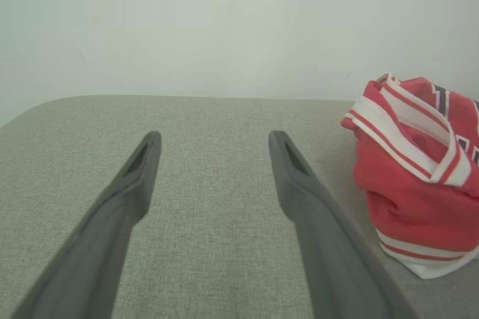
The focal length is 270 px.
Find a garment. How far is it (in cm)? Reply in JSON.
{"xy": [461, 166], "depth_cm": 16.0}
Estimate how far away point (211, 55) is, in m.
0.569
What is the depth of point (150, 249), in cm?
20.3
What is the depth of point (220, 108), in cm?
40.1
